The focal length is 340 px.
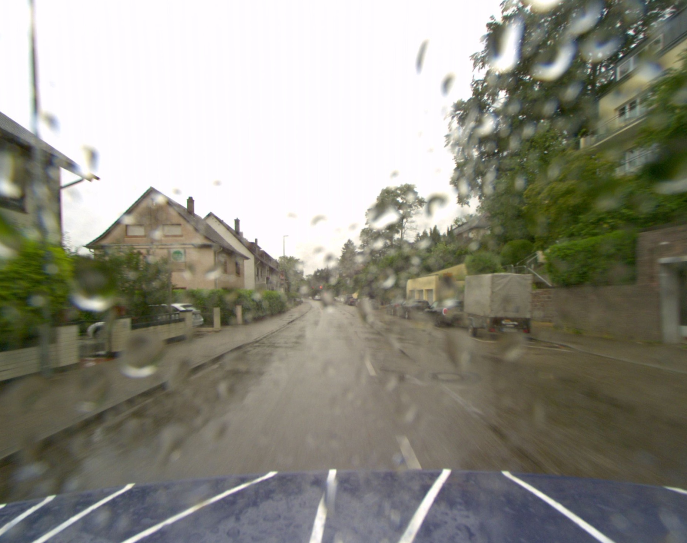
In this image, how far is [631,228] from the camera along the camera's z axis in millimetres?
13960

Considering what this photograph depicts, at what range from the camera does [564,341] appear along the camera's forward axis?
40.3ft

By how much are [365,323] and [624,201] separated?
13.8 m

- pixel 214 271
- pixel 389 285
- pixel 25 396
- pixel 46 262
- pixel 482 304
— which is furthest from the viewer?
pixel 389 285

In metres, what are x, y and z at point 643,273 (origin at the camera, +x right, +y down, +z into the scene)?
(8.92, 0.11, 10.38)

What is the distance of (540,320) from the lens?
57.8ft

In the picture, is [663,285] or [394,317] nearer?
[663,285]

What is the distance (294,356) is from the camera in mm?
9547

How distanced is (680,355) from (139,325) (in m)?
16.0

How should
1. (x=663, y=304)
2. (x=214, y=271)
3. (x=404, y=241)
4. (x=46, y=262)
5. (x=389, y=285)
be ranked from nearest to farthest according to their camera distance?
(x=46, y=262)
(x=663, y=304)
(x=214, y=271)
(x=389, y=285)
(x=404, y=241)

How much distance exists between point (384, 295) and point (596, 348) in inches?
1789

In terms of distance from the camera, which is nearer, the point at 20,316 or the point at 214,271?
the point at 20,316

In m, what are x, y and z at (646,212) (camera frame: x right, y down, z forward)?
(11.83, -2.23, 13.85)

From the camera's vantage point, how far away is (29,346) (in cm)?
630

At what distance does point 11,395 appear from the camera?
18.3 feet

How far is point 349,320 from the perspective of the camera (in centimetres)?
2538

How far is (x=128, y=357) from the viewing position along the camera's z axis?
8.86m

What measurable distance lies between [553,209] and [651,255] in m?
6.76

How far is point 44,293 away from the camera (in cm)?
631

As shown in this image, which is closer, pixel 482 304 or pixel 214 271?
pixel 482 304

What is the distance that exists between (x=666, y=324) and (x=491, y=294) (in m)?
4.60

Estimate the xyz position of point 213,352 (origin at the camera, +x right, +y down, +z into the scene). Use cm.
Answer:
(-407, 255, 1024)

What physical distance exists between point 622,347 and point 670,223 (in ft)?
23.6
